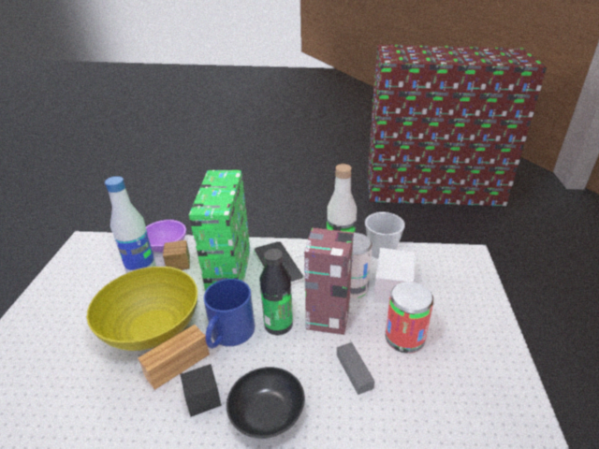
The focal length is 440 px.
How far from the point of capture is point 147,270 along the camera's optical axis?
87.9cm

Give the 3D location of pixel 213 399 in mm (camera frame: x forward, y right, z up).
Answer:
(688, -131, -269)

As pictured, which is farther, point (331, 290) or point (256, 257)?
point (256, 257)

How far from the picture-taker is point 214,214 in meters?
0.774

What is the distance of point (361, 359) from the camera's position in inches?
28.98

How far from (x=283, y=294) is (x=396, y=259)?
0.258 m

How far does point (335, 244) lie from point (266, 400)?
10.68 inches

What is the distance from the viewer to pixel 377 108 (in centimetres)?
235.7

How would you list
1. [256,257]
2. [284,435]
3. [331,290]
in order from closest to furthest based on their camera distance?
[284,435]
[331,290]
[256,257]

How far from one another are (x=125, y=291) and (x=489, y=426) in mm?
682

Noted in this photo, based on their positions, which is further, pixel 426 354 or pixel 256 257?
pixel 256 257

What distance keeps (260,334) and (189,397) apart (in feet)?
0.611

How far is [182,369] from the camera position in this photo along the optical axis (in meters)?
0.756

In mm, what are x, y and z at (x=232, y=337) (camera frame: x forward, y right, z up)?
(785, -117, -198)

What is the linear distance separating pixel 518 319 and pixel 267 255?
1587 millimetres

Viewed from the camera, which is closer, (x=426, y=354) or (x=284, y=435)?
(x=284, y=435)

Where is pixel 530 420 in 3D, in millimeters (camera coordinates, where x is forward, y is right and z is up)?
(659, 357, -303)

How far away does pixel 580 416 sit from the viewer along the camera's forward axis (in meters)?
1.515

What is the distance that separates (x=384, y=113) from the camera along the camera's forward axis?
7.768ft

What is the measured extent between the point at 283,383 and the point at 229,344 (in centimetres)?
13.3

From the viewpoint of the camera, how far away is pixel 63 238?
8.141ft

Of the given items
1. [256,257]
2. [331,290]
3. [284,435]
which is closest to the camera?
[284,435]

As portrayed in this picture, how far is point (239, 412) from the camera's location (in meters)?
0.683
